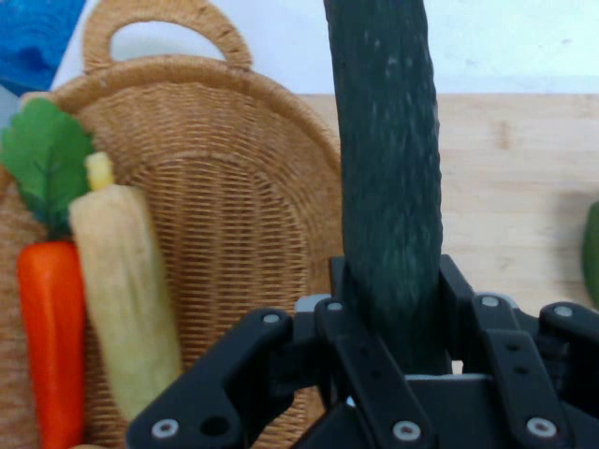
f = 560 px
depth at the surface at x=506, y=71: 43.7 centimeters
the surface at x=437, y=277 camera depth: 16.9 centimeters
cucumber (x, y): x=387, y=178
